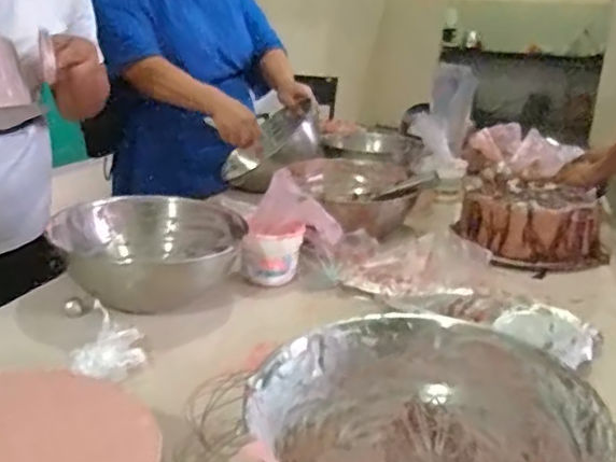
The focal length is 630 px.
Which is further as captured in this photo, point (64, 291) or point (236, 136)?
point (236, 136)

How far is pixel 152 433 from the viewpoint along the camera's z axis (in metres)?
0.41

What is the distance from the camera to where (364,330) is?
55.1 centimetres

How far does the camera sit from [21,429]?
396 millimetres

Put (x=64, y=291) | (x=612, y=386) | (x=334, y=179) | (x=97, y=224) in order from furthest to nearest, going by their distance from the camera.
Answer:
(x=334, y=179) > (x=97, y=224) > (x=64, y=291) > (x=612, y=386)

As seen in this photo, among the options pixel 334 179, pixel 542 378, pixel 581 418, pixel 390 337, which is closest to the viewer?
pixel 581 418

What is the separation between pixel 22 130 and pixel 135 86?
358 millimetres

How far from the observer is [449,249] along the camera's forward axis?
87.8 cm

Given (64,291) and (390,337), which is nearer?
(390,337)

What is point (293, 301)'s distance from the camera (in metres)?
0.82

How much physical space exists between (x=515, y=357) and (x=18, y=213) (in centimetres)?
79.6

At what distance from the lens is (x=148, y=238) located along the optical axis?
2.845ft

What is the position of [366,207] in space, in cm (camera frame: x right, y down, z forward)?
(8.7, -3.5, 93.4)

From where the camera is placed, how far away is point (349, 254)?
900mm

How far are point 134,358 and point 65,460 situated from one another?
25.5 centimetres

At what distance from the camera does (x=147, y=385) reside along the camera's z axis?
0.62 m

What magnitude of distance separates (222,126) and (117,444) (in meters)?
0.88

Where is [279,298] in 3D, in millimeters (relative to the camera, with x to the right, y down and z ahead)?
(-38, 89, 822)

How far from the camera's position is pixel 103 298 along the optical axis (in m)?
0.71

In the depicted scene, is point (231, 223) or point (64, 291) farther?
point (231, 223)

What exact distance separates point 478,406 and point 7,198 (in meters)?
0.77

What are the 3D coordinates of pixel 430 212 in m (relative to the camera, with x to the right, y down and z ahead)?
(0.227, -0.034, 1.180)

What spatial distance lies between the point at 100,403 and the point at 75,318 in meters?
0.32
